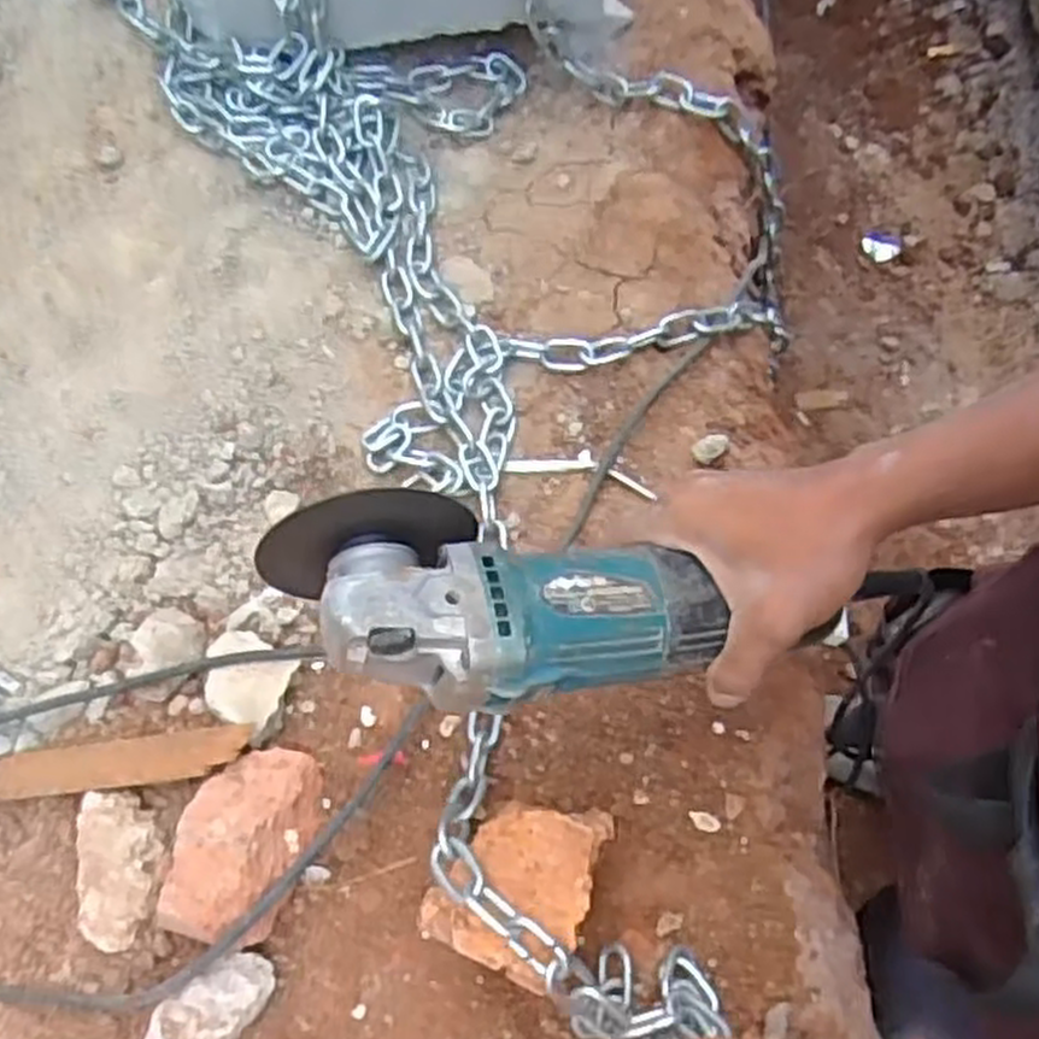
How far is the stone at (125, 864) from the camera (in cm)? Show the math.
Endpoints: (117, 792), (117, 955)
Physical size ~ 9.5 cm
Apparent size = 955 - 792 = 163 px
Focal length ~ 960 px
Distance from the camera = focal length * physical size / apparent size = 960 * 9.5 / 163 = 56.0 cm
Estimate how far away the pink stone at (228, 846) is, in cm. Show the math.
Endpoints: (310, 755), (159, 927)
Physical size ~ 13.2 cm
Apparent size = sqrt((310 - 159)**2 + (927 - 755)**2) = 229 px
Distance from the camera = focal length * physical size / apparent size = 960 * 13.2 / 229 = 55.3 cm
